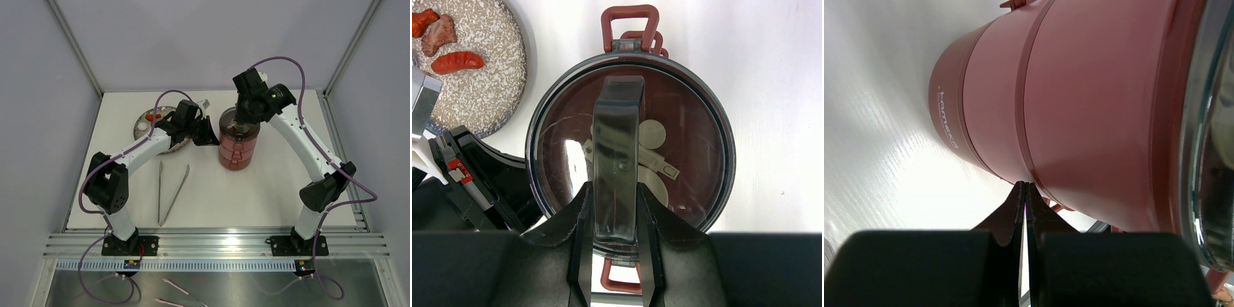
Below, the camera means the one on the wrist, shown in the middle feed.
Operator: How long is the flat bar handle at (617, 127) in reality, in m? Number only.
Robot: 0.098
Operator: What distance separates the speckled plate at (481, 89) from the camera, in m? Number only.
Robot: 0.436
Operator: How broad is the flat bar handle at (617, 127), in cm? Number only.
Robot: 2.3
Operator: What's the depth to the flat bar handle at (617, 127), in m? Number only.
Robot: 0.124
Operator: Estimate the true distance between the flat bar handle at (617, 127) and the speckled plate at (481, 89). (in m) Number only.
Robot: 0.407
